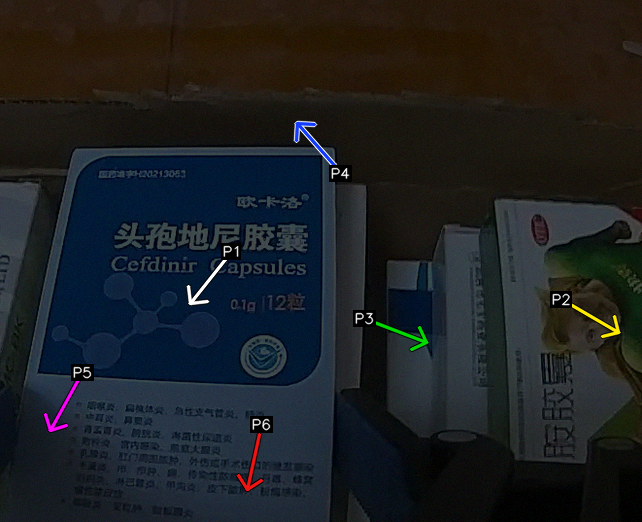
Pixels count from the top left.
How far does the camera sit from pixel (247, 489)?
Approximately 14.5 cm
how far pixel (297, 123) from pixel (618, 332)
Approximately 10.3 cm
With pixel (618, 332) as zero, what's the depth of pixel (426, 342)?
Approximately 4.2 cm
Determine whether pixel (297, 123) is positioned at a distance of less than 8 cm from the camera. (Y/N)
N
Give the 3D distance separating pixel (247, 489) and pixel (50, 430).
Approximately 4.6 cm
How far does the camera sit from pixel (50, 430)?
Approximately 14.9 cm
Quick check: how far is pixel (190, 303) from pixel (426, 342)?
Approximately 8.9 cm
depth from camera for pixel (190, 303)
Approximately 16.4 cm
